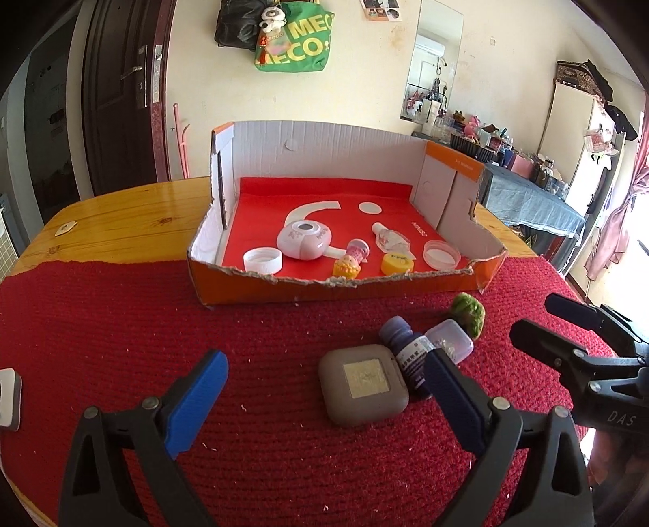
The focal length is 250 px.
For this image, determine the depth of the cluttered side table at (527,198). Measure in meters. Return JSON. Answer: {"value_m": 0.719}
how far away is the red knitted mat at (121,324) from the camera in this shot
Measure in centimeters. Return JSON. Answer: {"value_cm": 13.7}
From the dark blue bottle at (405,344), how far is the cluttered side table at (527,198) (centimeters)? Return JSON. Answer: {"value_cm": 104.1}
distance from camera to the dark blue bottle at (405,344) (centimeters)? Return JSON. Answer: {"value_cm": 13.6}
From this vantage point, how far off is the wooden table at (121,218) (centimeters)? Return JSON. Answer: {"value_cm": 25.0}
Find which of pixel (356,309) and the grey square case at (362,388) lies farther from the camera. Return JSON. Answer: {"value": "pixel (356,309)"}
